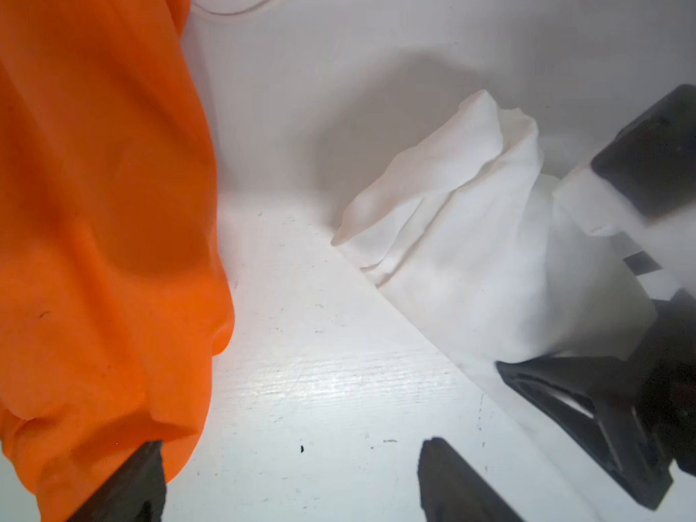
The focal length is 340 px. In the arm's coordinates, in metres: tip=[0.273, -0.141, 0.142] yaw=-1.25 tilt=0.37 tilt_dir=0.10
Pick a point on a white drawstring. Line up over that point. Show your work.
White drawstring: at (273, 1)
Spot straight below the gripper: (280, 321)
Gap right in the picture: about -0.004 m
Gap up in the picture: about 0.184 m
Picture right, in the arm's axes = (cos(yaw), sin(yaw)) = (cos(-1.25), sin(-1.25)) = (0.315, -0.949)
Picture up, in the arm's axes = (-sin(yaw), cos(yaw)) = (0.949, 0.315)
Move = gap right * picture right + gap up * picture up = -0.004 * (0.315, -0.949) + 0.184 * (0.949, 0.315) = (0.173, 0.062) m
New position = tip + move = (0.273, -0.141) + (0.173, 0.062) = (0.446, -0.079) m
Length of the move = sqrt(0.173^2 + 0.062^2) = 0.184 m
Lined up before the move (within 0.02 m)? 0.184 >= 0.02, so no
